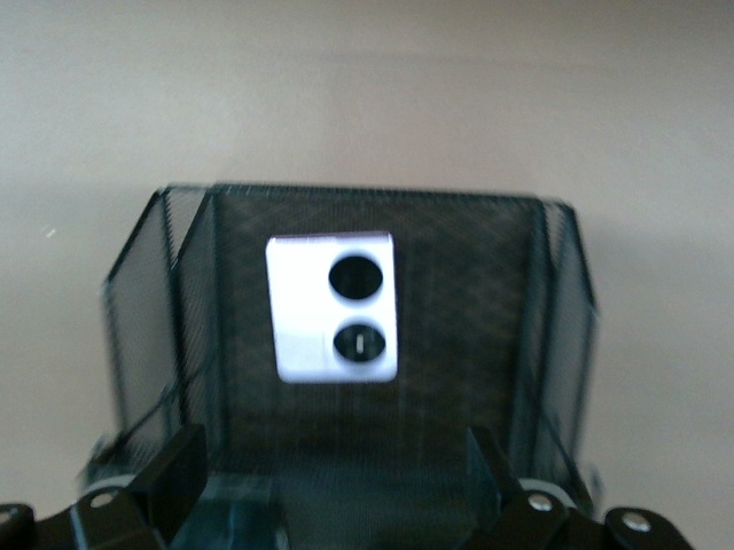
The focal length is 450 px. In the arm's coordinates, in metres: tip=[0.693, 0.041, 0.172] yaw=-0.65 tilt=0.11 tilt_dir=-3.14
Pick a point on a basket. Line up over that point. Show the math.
Basket: pixel (562, 320)
Going straight down, the gripper lands at: (368, 333)
Error right in the picture ≈ 0.117 m
Error up in the picture ≈ 0.015 m
Picture right, in the arm's axes = (cos(yaw), sin(yaw)) = (cos(-0.65), sin(-0.65)) = (0.796, -0.605)
Picture up, in the arm's axes = (-sin(yaw), cos(yaw)) = (0.605, 0.796)
Move = error right * picture right + error up * picture up = 0.117 * (0.796, -0.605) + 0.015 * (0.605, 0.796) = (0.102, -0.059) m
Target = tip + move = (0.693, 0.041) + (0.102, -0.059) = (0.795, -0.018) m
Distance to move = sqrt(0.102^2 + (-0.059)^2) = 0.118 m
Already lined up (within 0.02 m)? 0.118 >= 0.02, so no
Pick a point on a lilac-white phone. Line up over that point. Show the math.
Lilac-white phone: pixel (334, 308)
Going straight down, the gripper lands at: (368, 333)
Error right in the picture ≈ -0.021 m
Error up in the picture ≈ 0.017 m
Picture right, in the arm's axes = (cos(yaw), sin(yaw)) = (cos(-0.65), sin(-0.65)) = (0.796, -0.605)
Picture up, in the arm's axes = (-sin(yaw), cos(yaw)) = (0.605, 0.796)
Move = error right * picture right + error up * picture up = -0.021 * (0.796, -0.605) + 0.017 * (0.605, 0.796) = (-0.006, 0.026) m
Target = tip + move = (0.693, 0.041) + (-0.006, 0.026) = (0.687, 0.067) m
Distance to move = sqrt((-0.006)^2 + 0.026^2) = 0.027 m
Already lined up (within 0.02 m)? 0.027 >= 0.02, so no
